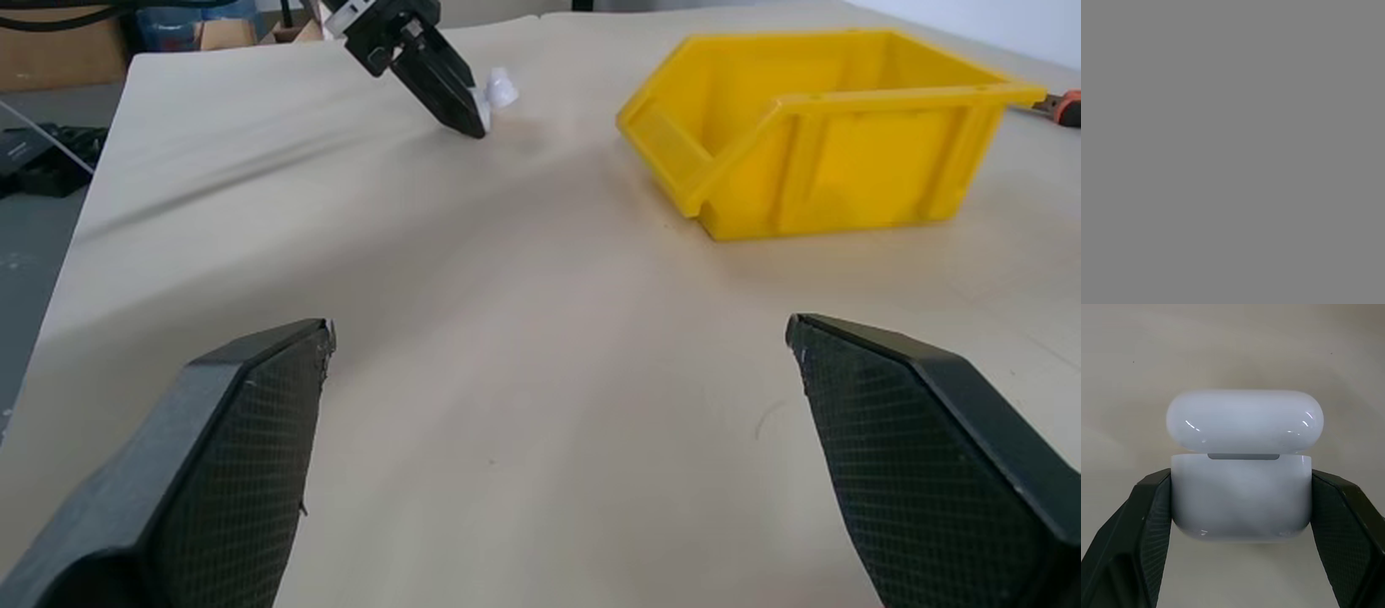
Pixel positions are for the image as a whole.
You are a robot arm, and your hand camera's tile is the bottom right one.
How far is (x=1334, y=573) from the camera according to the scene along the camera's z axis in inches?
2.91

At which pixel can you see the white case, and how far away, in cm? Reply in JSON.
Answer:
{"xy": [1240, 495], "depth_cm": 8.1}

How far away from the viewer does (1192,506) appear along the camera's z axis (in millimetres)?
81

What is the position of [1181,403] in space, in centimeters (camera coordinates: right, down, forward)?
(-1.5, -1.6, 7.4)

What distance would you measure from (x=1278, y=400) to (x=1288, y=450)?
0.016 meters

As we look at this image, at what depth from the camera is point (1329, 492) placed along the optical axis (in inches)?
3.04

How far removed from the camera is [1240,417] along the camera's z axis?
0.074 m

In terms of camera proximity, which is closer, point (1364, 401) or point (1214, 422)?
point (1214, 422)

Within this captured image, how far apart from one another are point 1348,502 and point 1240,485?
32 mm

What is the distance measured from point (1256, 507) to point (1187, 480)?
2.4 centimetres

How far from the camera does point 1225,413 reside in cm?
7.4

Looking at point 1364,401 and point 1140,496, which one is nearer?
point 1140,496

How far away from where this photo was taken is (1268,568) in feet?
0.292

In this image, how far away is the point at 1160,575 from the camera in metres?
0.072

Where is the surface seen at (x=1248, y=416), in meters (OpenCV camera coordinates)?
(0.005, -0.012, 0.074)

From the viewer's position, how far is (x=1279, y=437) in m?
0.075

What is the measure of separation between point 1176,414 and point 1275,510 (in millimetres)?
44
